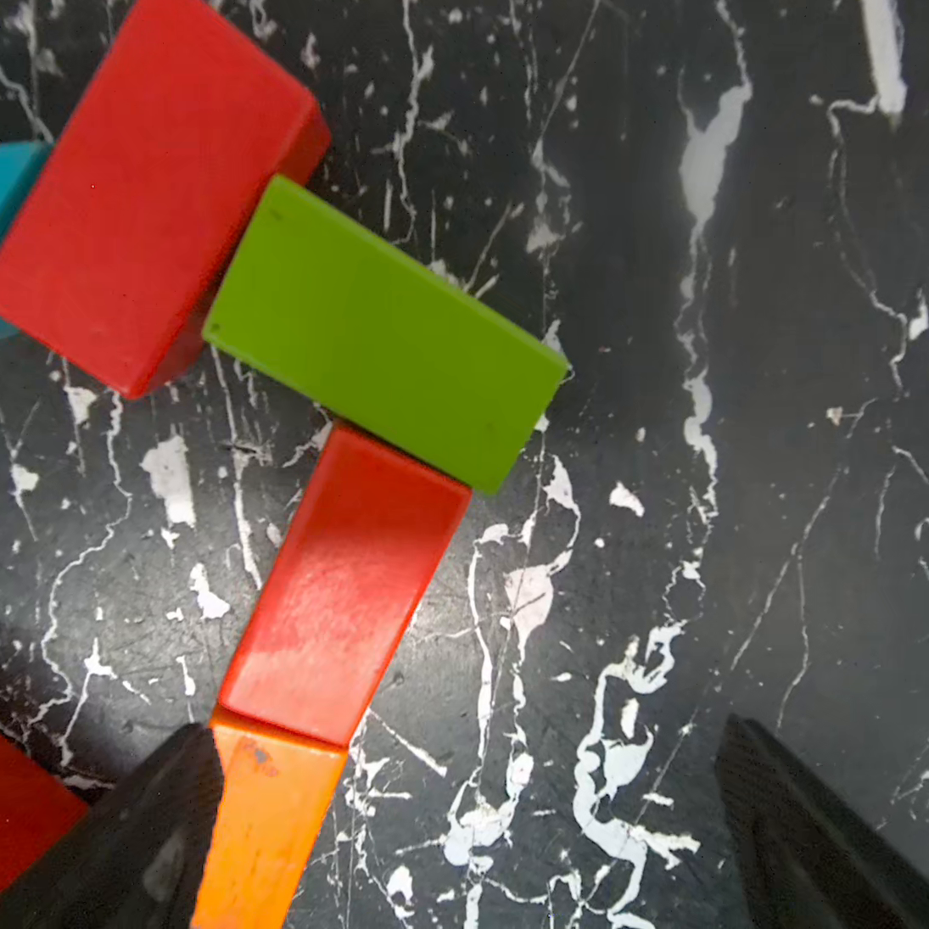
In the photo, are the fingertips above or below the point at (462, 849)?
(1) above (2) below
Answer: 1
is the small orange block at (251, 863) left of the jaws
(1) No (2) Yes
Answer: 2
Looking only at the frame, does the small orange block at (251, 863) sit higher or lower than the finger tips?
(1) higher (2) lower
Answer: 2
